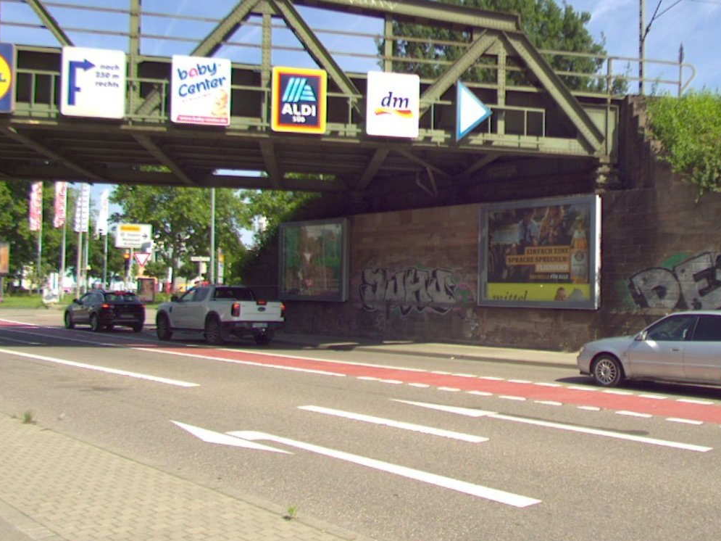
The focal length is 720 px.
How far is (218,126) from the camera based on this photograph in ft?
56.3

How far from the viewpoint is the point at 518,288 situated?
19.3m

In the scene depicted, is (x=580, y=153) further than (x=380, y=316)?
No

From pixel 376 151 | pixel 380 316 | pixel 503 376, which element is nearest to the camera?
pixel 503 376

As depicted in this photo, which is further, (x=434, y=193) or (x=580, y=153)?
(x=434, y=193)

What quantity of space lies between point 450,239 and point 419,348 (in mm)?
3308

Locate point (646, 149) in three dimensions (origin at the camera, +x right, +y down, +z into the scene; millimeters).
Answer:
(7029, -2891, 16954)

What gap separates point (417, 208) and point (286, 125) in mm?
8859

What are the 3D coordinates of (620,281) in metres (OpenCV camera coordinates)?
(6.41, 0.26, 17.14)

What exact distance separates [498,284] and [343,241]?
703 cm

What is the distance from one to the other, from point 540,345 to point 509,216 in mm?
3527

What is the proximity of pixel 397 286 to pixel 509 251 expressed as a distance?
16.0 ft

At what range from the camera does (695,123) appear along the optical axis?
54.7 feet

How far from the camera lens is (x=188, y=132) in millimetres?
17435

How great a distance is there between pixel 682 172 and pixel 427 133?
6.83 m

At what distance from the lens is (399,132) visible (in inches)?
686

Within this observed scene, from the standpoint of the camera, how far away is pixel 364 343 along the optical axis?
24394 mm

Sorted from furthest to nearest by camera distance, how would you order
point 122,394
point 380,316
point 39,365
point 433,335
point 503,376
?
1. point 380,316
2. point 433,335
3. point 39,365
4. point 503,376
5. point 122,394

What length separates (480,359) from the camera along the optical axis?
18.1m

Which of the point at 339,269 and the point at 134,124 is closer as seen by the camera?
the point at 134,124

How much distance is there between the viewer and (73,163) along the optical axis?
2274 centimetres

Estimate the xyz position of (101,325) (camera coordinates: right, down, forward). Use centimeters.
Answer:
(-947, 197, 2874)

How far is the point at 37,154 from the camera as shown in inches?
892
